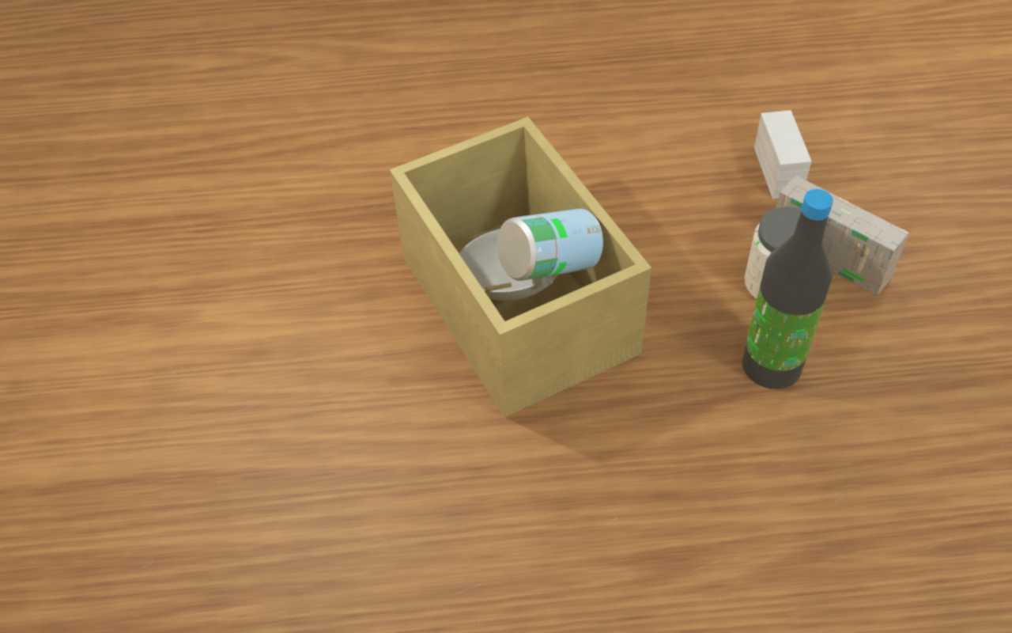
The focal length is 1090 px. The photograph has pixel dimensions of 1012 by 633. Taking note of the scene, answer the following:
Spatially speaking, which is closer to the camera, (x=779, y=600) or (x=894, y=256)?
(x=779, y=600)

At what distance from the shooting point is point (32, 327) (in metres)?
1.46

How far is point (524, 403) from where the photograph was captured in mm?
1353

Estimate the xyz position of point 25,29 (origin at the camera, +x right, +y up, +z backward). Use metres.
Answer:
(-0.820, 0.489, -1.861)

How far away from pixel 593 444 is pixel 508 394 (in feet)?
0.39

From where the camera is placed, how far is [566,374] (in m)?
1.35

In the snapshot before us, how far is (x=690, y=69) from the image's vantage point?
5.736 ft

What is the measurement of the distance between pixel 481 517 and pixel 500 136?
493mm

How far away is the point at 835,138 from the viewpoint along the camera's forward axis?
1641 millimetres

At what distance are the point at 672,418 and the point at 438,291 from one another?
0.34 meters

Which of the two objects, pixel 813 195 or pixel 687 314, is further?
pixel 687 314

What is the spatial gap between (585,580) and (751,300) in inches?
18.19

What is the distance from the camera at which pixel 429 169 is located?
1400 mm

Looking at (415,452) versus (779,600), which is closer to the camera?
(779,600)

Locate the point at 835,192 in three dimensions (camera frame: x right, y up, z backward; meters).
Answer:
(0.475, 0.178, -1.572)

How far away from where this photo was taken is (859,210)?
4.676 ft

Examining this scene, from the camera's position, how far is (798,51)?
1767 millimetres

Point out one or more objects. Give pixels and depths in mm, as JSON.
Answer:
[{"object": "block", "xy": [780, 150], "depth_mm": 1531}, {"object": "can", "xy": [549, 244], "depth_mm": 1257}]
